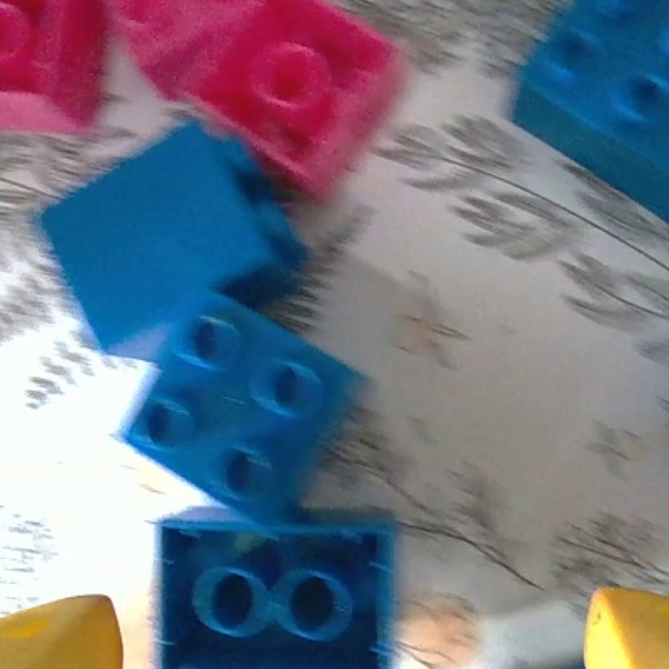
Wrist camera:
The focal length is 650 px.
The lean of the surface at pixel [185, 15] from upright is 84 deg.
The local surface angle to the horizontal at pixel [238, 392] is 2 deg.
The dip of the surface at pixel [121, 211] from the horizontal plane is 1 deg.
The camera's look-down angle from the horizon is 79 deg.
